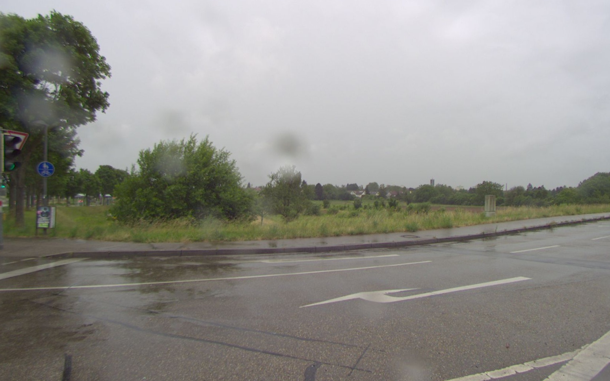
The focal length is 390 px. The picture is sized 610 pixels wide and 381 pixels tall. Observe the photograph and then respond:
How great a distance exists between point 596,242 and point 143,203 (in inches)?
786

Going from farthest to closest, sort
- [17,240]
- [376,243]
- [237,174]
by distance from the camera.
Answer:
[237,174]
[17,240]
[376,243]

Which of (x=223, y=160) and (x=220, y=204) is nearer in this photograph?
(x=220, y=204)

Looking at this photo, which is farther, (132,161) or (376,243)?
(132,161)

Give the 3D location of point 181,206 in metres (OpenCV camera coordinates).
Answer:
(-6.54, 0.79, 20.76)

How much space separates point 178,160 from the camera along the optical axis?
74.0 feet

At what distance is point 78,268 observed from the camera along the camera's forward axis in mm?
8815

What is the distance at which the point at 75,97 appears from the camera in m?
17.3

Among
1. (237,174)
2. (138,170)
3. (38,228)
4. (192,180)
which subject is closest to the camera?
(38,228)

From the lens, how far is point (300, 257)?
10.4 metres

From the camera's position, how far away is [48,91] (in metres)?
19.0

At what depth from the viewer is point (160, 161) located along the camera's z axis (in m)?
21.9

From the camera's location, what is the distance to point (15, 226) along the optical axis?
18160mm

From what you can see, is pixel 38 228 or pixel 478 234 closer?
pixel 478 234

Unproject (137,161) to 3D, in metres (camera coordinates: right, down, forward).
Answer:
(-9.50, -1.56, 22.13)

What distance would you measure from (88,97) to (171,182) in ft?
18.6

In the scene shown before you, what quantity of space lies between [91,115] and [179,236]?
1053cm

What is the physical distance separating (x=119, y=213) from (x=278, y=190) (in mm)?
27419

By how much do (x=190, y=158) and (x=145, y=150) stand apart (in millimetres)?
3105

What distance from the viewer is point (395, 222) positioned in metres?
17.7

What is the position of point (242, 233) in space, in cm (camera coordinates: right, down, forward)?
(-224, 151, 1406)

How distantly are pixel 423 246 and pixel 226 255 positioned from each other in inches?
271

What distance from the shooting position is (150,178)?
22.9 metres
